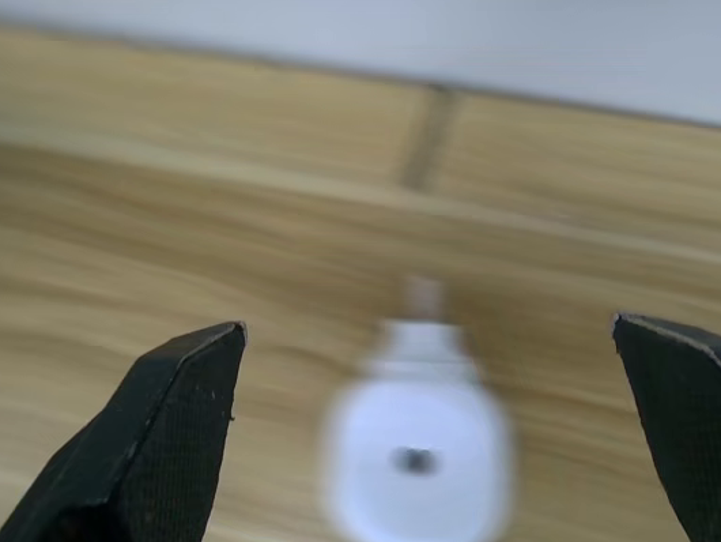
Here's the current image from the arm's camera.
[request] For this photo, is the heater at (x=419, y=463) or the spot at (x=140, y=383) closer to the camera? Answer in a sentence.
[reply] Depth-wise, of the heater at (x=419, y=463) and the spot at (x=140, y=383), the nearer is the spot at (x=140, y=383).
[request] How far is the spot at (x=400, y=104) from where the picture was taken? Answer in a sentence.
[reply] The distance from the camera to the spot at (x=400, y=104) is 9.1in.
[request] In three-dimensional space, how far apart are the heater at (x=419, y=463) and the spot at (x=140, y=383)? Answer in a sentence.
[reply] The distance separating the heater at (x=419, y=463) and the spot at (x=140, y=383) is roughly 4.4in.
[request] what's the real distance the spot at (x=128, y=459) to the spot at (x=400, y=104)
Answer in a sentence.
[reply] The estimated distance from the spot at (x=400, y=104) to the spot at (x=128, y=459) is 7.8in.
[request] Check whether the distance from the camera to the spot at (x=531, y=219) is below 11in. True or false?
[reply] true
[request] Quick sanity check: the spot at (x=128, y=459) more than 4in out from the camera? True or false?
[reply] false
